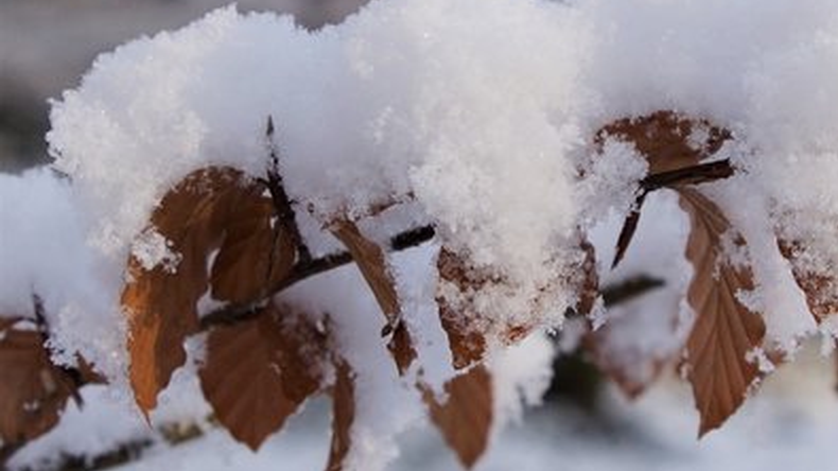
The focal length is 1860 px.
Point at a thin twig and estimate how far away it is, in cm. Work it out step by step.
Location: (287, 283)
Edge pixels: (200, 329), (348, 253)
Apparent span = √((348 − 200)² + (329 − 253)²) = 166 px
Physical span ≈ 4.1 cm
Depth = focal length × physical span / apparent span = 1860 × 4.1 / 166 = 45.9 cm
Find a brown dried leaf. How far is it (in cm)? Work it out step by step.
Location: (718, 317)
Edge pixels: (707, 198), (726, 419)
Apparent span = √((726 − 707)² + (419 − 198)²) = 222 px
Physical span ≈ 5.2 cm
Depth = focal length × physical span / apparent span = 1860 × 5.2 / 222 = 43.6 cm
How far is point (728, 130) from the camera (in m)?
0.41
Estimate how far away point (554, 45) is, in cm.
41.2
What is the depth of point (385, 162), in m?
0.41
